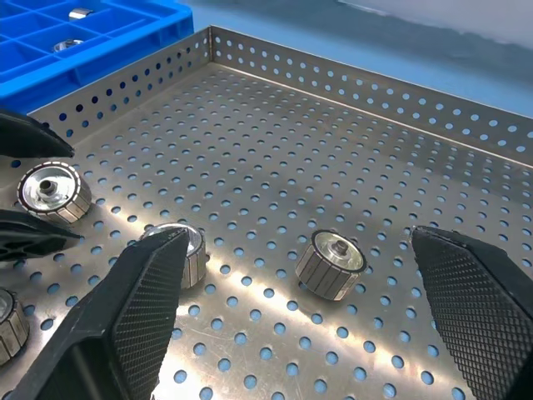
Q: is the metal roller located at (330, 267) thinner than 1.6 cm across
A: No.
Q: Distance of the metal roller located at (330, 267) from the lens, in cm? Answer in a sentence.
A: In camera coordinates, the metal roller located at (330, 267) has a depth of 18.3 cm.
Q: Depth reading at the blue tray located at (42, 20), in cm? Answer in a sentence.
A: Looking through the camera, the blue tray located at (42, 20) is about 38.1 cm away.
